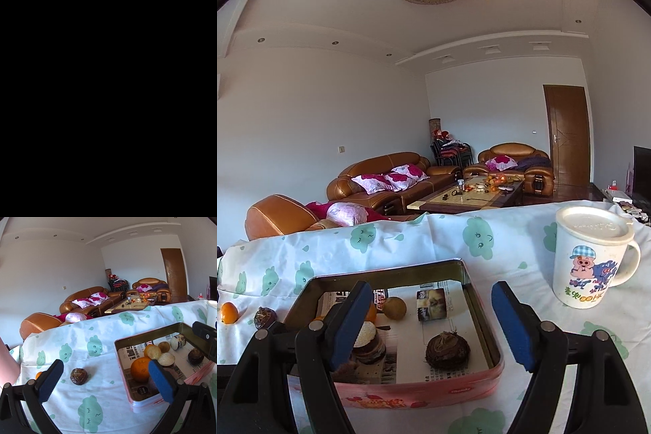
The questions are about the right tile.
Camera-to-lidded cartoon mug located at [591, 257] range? It's about 5.9 inches away.
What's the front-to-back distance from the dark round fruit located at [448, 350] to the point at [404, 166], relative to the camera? 120.7 inches, approximately.
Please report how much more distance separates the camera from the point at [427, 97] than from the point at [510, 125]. About 22.2 inches further away.
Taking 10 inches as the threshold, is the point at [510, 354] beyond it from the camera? No
